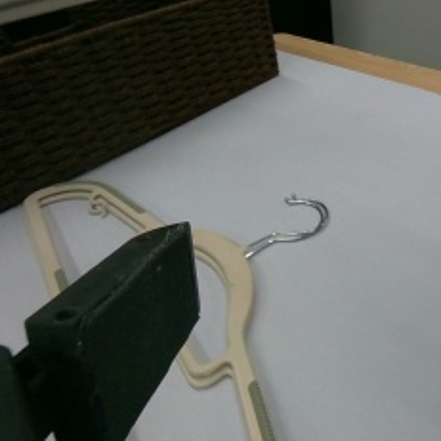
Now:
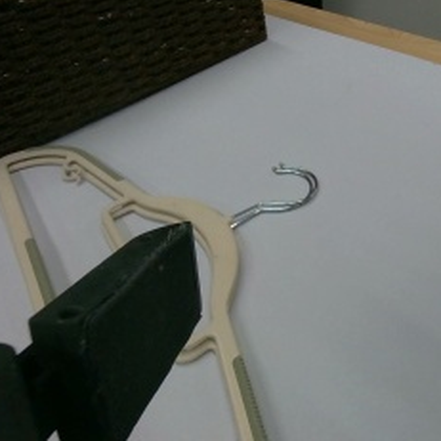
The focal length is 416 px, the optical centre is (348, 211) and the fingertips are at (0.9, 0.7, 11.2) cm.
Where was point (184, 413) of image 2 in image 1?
[202, 436]
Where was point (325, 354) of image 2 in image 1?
[336, 377]
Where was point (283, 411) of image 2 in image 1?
[296, 433]
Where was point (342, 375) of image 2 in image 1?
[353, 397]
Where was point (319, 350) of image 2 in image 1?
[331, 374]
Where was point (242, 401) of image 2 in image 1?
[257, 423]
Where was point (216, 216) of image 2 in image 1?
[232, 246]
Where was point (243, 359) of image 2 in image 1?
[258, 384]
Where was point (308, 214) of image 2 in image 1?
[320, 243]
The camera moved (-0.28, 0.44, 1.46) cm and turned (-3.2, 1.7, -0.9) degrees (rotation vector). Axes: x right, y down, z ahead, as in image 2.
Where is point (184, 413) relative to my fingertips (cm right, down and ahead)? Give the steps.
Match in image 1: (202, 436)
Lens distortion: small
Without the rotation = (202, 436) rotated by (3.2, -1.7, 0.9) degrees = (189, 407)
Parallax in y = 407 - 413 = -6 px, too small to triangulate
Depth ≈ 21.4 cm
Right of the camera = (x - centre x) * depth / focal length = (184 - 348) * 21.4 / 416 = -8.4 cm
Down from the camera = (y - centre y) * depth / focal length = (413 - 211) * 21.4 / 416 = 10.4 cm
From the fingertips = (right, down, depth) - fingertips = (-8.4, 10.4, 21.4) - (0.9, 0.7, 11.2) = (-9.3, 9.7, 10.2) cm
Between the fingers? no
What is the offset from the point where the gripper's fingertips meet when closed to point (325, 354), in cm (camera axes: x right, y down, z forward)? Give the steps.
Match in image 1: (336, 377)
Lens distortion: small
Without the rotation = (336, 377) rotated by (3.2, -1.7, 0.9) degrees = (322, 351)
Parallax in x = 322 - 325 = -3 px, too small to triangulate
Depth ≈ 23.4 cm
Right of the camera = (x - centre x) * depth / focal length = (325 - 348) * 23.4 / 416 = -1.3 cm
Down from the camera = (y - centre y) * depth / focal length = (354 - 211) * 23.4 / 416 = 8.0 cm
From the fingertips = (right, down, depth) - fingertips = (-1.3, 8.0, 23.4) - (0.9, 0.7, 11.2) = (-2.2, 7.3, 12.2) cm
Between the fingers? no
